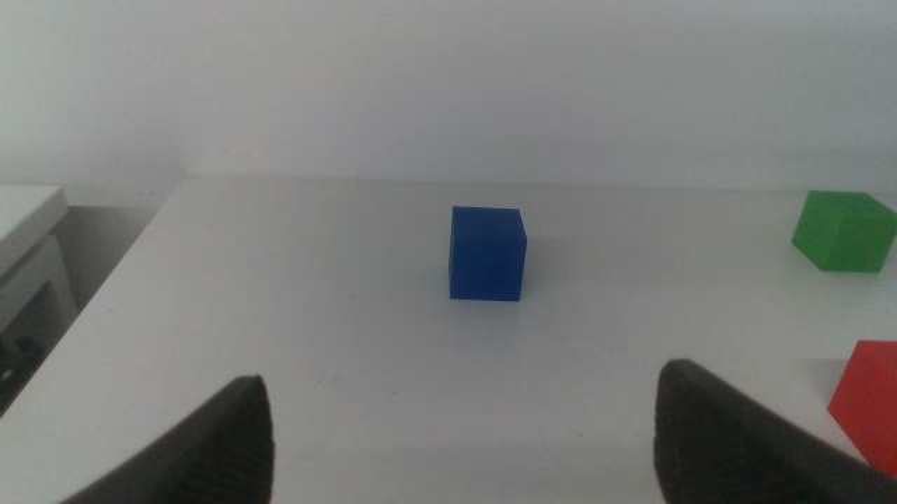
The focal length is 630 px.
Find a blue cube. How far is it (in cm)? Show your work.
Pixel: (488, 252)
Edges: (486, 300), (490, 207)
Apparent size = sqrt((490 - 486)^2 + (300 - 207)^2) = 93 px
True size: about 7.1 cm
Depth = focal length * true size / apparent size = 630 * 7.1 / 93 = 48.1 cm
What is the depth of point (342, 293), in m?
0.467
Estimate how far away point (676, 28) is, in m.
0.587
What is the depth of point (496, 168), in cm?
64.9
